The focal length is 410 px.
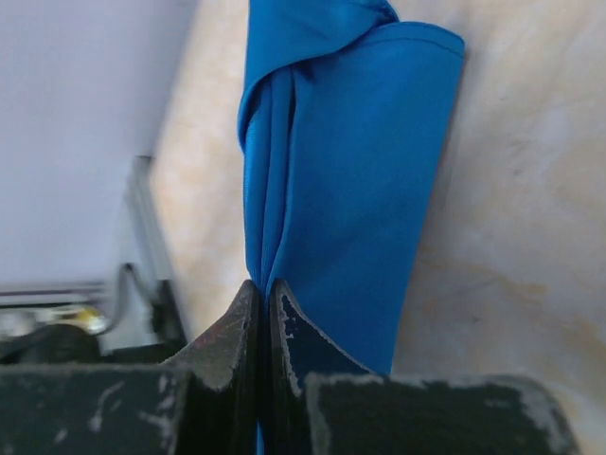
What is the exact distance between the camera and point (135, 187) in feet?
1.812

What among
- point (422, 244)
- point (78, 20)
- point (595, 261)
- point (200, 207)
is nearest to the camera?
point (595, 261)

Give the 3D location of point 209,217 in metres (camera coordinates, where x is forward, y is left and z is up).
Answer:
(0.370, 0.086, 0.009)

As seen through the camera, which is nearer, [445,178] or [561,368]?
[561,368]

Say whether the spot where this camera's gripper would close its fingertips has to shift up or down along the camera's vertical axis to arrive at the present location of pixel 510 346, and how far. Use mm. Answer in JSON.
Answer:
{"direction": "down", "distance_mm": 22}

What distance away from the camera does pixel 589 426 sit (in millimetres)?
132

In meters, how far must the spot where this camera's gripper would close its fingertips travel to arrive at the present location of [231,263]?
0.190

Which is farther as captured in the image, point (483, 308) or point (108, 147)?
point (108, 147)

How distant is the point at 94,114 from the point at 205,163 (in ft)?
0.716

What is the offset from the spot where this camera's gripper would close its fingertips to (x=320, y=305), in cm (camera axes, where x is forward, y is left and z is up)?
(0.0, -1.9, -0.7)

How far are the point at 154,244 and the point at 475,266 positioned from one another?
0.403 meters

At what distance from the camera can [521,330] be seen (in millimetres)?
150

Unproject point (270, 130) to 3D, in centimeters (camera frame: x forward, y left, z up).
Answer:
(14.0, 1.1, 3.3)

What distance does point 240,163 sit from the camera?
326 mm

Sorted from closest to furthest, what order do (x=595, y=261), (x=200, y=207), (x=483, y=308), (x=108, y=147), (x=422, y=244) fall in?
(x=595, y=261)
(x=483, y=308)
(x=422, y=244)
(x=200, y=207)
(x=108, y=147)

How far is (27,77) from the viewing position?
43.3 centimetres

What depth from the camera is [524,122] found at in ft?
0.500

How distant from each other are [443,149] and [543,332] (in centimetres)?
8.1

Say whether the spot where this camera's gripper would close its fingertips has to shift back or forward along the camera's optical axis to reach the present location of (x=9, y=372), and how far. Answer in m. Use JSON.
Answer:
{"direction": "back", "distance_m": 0.116}

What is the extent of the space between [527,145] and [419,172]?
38 mm

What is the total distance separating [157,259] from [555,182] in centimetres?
41.9

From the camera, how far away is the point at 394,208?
15.5 centimetres

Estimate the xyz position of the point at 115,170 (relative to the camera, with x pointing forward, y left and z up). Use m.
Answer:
(0.563, 0.265, 0.081)

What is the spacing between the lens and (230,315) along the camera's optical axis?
4.13 inches

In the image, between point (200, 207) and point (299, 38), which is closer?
point (299, 38)

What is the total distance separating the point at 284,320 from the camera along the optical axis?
10.1 centimetres

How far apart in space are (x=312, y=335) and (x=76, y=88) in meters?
0.495
